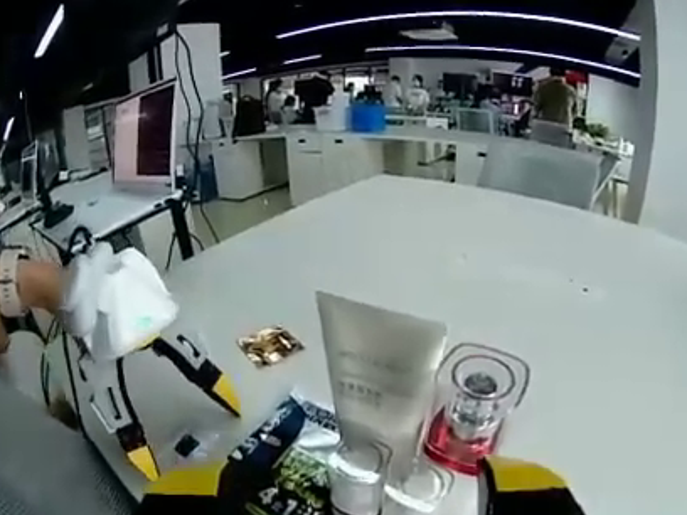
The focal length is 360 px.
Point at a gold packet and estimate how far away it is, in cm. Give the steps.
Location: (268, 344)
Opposite edges: (245, 357), (292, 334)
Size in pixels = sqrt((292 - 245)**2 + (357 - 334)**2) = 52 px
Actual size ~ 6.5 cm
Depth = focal length * actual size / size in pixels = 360 * 6.5 / 52 = 45.0 cm
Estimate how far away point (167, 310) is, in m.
0.210
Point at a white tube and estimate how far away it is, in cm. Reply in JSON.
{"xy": [374, 364], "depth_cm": 15.4}
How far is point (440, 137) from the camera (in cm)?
241.8
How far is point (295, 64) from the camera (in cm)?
483.7
